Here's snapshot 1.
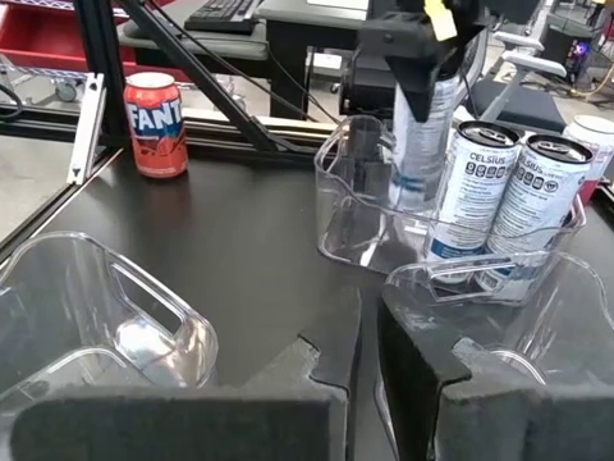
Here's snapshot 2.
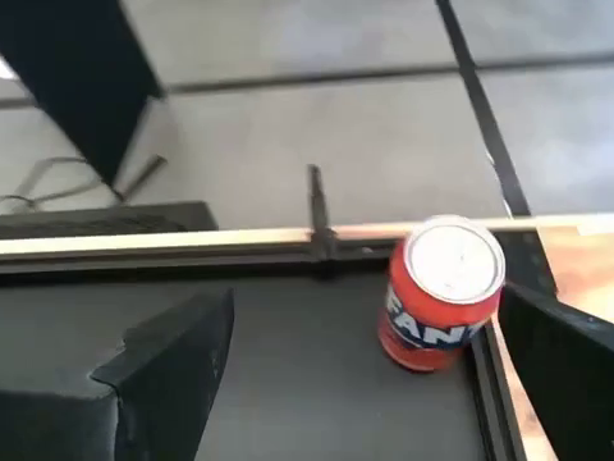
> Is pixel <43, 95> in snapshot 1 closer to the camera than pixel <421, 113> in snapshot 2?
no
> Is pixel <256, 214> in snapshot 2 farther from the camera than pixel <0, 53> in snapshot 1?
no
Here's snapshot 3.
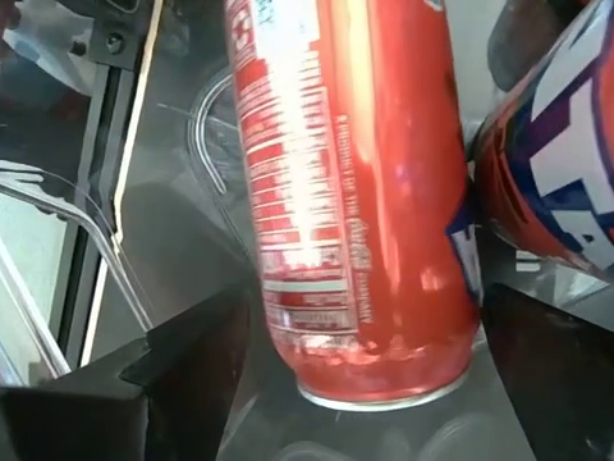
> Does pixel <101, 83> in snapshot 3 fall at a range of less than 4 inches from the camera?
no
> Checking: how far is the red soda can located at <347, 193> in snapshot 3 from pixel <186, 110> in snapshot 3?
around 4.2 inches
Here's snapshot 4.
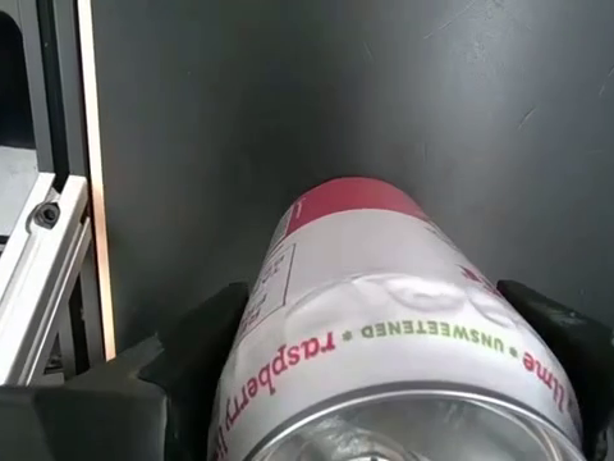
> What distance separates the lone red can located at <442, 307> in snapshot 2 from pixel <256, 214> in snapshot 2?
around 47.7 inches
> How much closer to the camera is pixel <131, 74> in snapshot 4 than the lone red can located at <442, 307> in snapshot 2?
2.9 inches
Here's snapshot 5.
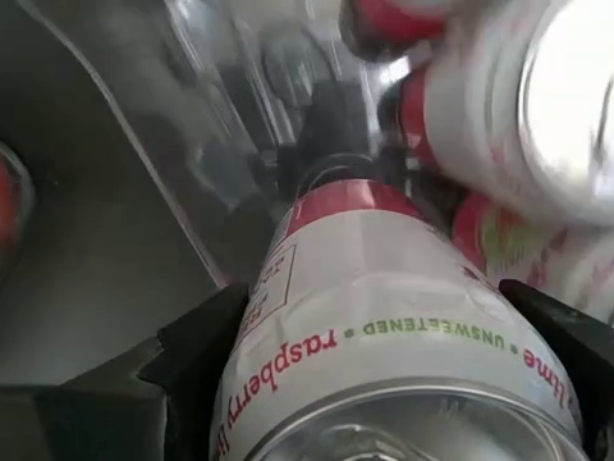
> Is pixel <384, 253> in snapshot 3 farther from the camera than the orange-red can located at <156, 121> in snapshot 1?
no
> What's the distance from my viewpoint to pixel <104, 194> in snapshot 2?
around 58.1 inches
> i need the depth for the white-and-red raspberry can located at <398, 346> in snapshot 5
around 2.3 inches
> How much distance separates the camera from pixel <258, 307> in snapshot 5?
around 3.2 inches
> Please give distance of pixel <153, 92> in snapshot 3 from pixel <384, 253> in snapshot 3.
around 5.0 inches
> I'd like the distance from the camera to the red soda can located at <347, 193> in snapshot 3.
around 3.3 inches
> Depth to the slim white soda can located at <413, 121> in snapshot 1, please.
around 15.3 inches
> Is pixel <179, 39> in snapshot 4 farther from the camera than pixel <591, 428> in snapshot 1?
yes
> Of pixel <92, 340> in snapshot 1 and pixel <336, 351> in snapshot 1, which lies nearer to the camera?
pixel <336, 351> in snapshot 1
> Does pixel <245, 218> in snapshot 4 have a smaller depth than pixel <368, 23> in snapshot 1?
yes
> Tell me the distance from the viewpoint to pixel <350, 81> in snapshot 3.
around 3.2 inches
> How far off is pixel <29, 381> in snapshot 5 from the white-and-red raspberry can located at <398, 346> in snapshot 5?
around 11.2 inches
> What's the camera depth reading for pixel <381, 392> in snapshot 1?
around 12.9 inches
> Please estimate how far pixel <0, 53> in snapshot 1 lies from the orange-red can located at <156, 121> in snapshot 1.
around 98.3 inches
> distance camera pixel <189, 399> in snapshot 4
around 2.8 inches
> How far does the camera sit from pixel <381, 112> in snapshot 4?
around 5.7 inches
